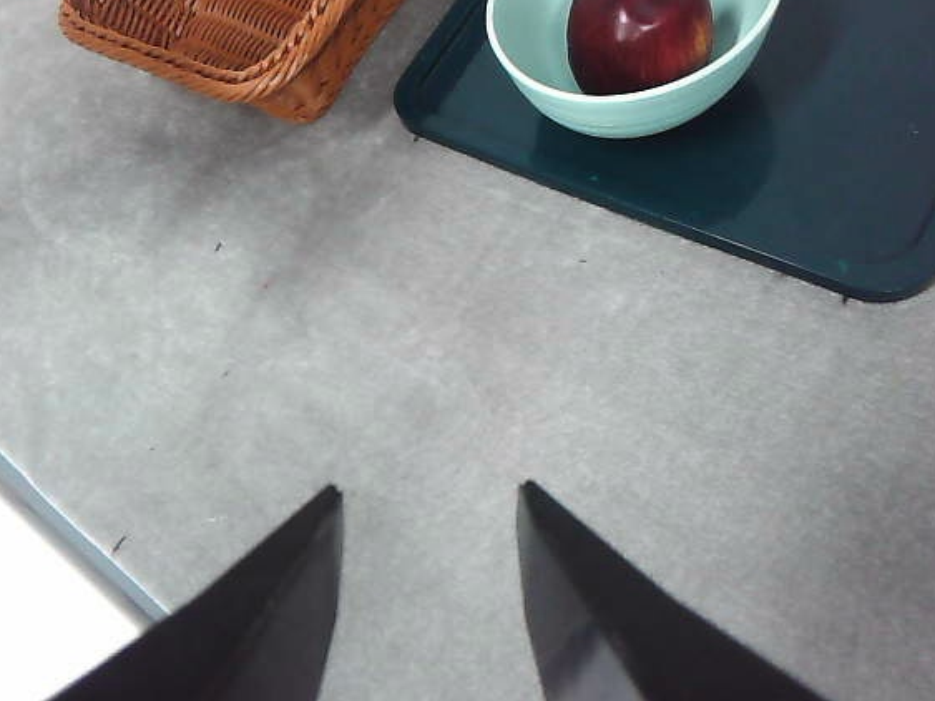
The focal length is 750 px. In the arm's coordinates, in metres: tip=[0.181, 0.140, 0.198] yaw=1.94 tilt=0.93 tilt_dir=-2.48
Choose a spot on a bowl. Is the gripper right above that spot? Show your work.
Bowl: pixel (545, 58)
Where the gripper would land: (604, 639)
Gap right in the picture: about 0.005 m, ignoring height (the point only appears left of the landing spot because of the viewpoint)
Gap up in the picture: about 0.252 m
Picture right, in the arm's axes = (cos(yaw), sin(yaw)) = (cos(1.94), sin(1.94)) = (-0.361, 0.933)
Picture up, in the arm's axes = (-sin(yaw), cos(yaw)) = (-0.933, -0.361)
Move = gap right * picture right + gap up * picture up = 0.005 * (-0.361, 0.933) + 0.252 * (-0.933, -0.361) = (-0.237, -0.086) m
Target = tip + move = (0.181, 0.140) + (-0.237, -0.086) = (-0.056, 0.054) m
Distance to move = sqrt((-0.237)^2 + (-0.086)^2) = 0.252 m
Lined up (within 0.02 m)? 0.252 >= 0.02, so no
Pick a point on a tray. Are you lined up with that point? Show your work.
Tray: pixel (814, 150)
Where the gripper would land: (604, 639)
Gap right in the picture: about 0.109 m
Gap up in the picture: about 0.186 m
Picture right, in the arm's axes = (cos(yaw), sin(yaw)) = (cos(1.94), sin(1.94)) = (-0.361, 0.933)
Picture up, in the arm's axes = (-sin(yaw), cos(yaw)) = (-0.933, -0.361)
Move = gap right * picture right + gap up * picture up = 0.109 * (-0.361, 0.933) + 0.186 * (-0.933, -0.361) = (-0.213, 0.035) m
Target = tip + move = (0.181, 0.140) + (-0.213, 0.035) = (-0.032, 0.175) m
Distance to move = sqrt((-0.213)^2 + 0.035^2) = 0.216 m
Lined up (within 0.02 m)? 0.216 >= 0.02, so no
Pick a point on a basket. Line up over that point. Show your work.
Basket: pixel (239, 17)
Where the gripper would land: (604, 639)
Gap right in the picture: about -0.179 m
Gap up in the picture: about 0.362 m
Picture right, in the arm's axes = (cos(yaw), sin(yaw)) = (cos(1.94), sin(1.94)) = (-0.361, 0.933)
Picture up, in the arm's axes = (-sin(yaw), cos(yaw)) = (-0.933, -0.361)
Move = gap right * picture right + gap up * picture up = -0.179 * (-0.361, 0.933) + 0.362 * (-0.933, -0.361) = (-0.273, -0.298) m
Target = tip + move = (0.181, 0.140) + (-0.273, -0.298) = (-0.092, -0.158) m
Distance to move = sqrt((-0.273)^2 + (-0.298)^2) = 0.404 m
Lined up before the move (within 0.02 m)? 0.404 >= 0.02, so no
